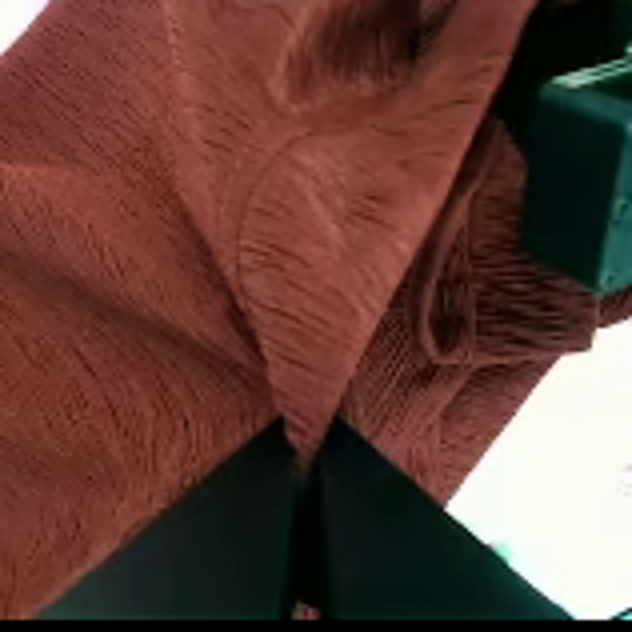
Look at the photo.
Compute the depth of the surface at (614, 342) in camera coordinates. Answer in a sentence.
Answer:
From the lens, the surface at (614, 342) is about 14.3in away.
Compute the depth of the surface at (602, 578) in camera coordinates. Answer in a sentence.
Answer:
From the lens, the surface at (602, 578) is about 15.0in away.
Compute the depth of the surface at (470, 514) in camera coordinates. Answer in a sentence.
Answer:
From the lens, the surface at (470, 514) is about 14.7in away.
